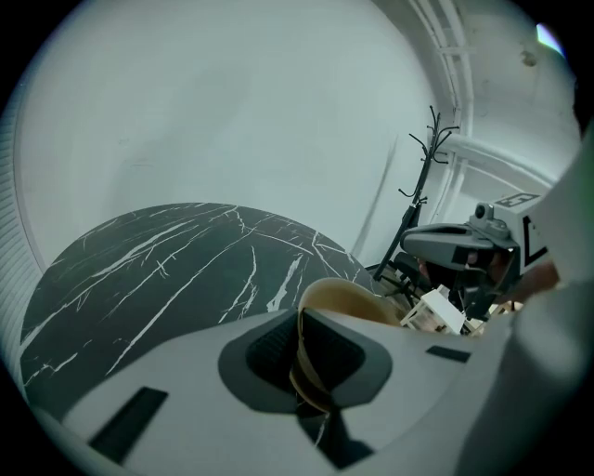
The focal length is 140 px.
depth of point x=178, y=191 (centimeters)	46.4
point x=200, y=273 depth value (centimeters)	21.3
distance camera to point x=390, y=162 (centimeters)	96.1
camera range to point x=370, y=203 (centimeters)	107.4
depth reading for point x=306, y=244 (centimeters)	41.9
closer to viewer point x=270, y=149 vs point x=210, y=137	point x=210, y=137
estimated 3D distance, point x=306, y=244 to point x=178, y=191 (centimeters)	56.5
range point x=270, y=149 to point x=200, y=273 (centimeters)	59.1
